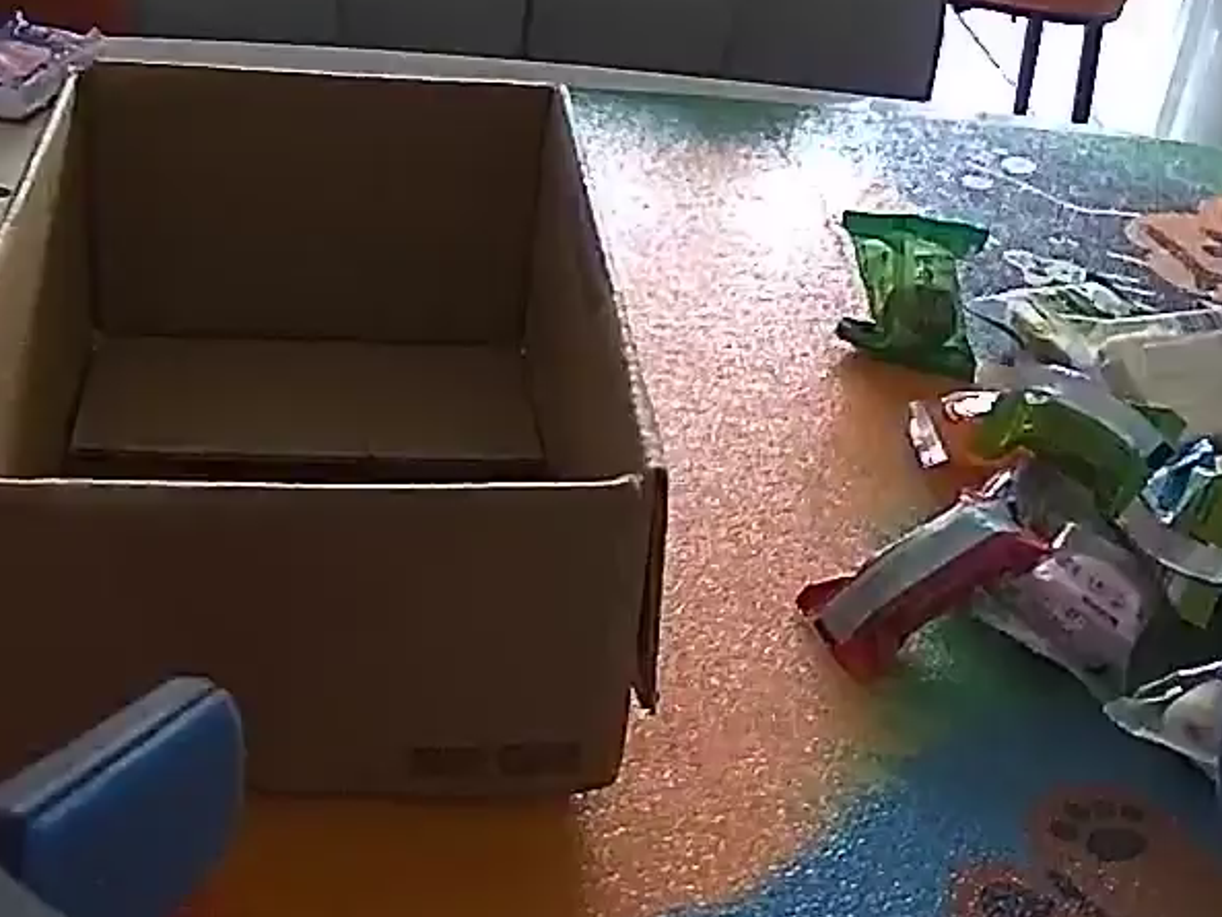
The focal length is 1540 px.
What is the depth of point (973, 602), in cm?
43.6
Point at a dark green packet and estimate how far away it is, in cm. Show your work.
Pixel: (907, 256)
Edge pixels: (900, 363), (916, 215)
Size in the image = √((916 - 900)² + (363 - 215)²) = 149 px
Physical size ≈ 5.5 cm
Depth = focal length · physical size / size in the image = 1540 · 5.5 / 149 = 56.8 cm
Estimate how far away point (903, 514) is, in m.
0.491
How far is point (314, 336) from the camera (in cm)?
50.0
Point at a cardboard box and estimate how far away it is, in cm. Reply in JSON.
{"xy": [289, 413], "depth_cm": 45.7}
